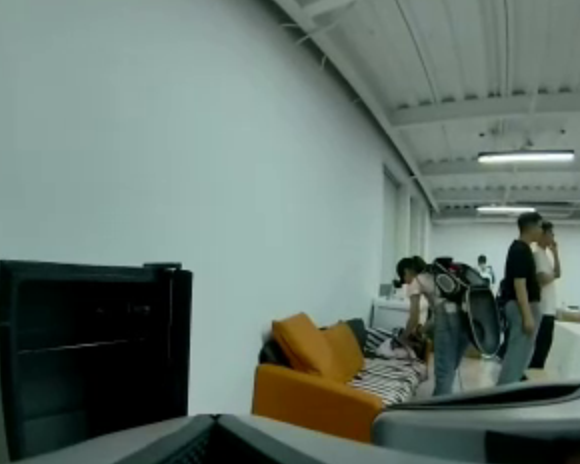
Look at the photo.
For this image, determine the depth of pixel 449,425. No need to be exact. Approx. 0.1 m
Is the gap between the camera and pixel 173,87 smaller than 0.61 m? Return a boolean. False
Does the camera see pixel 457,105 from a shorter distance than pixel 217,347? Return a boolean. False
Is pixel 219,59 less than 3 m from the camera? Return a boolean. True
